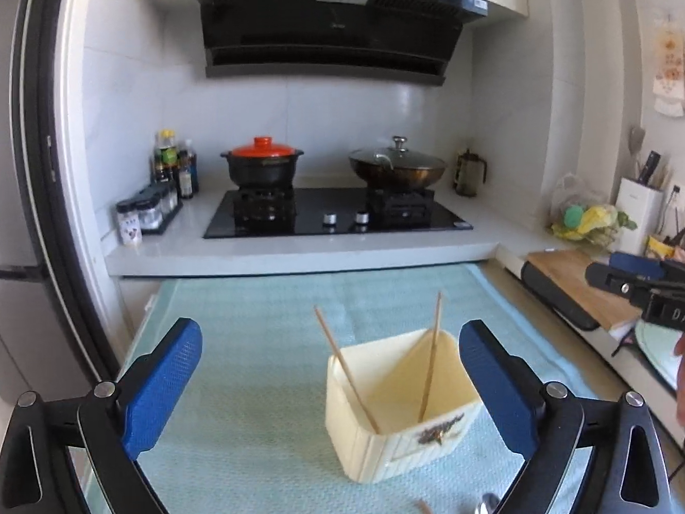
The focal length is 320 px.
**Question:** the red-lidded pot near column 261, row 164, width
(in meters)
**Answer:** Approximately 0.205 meters

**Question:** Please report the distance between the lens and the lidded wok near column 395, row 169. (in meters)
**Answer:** Approximately 0.844 meters

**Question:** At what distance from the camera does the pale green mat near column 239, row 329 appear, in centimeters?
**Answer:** Approximately 53.5 centimeters

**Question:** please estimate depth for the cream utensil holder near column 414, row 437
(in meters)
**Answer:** Approximately 0.248 meters

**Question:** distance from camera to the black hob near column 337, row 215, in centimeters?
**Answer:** Approximately 90.7 centimeters

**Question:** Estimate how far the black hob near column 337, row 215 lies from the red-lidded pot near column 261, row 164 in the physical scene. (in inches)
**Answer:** Approximately 10.1 inches

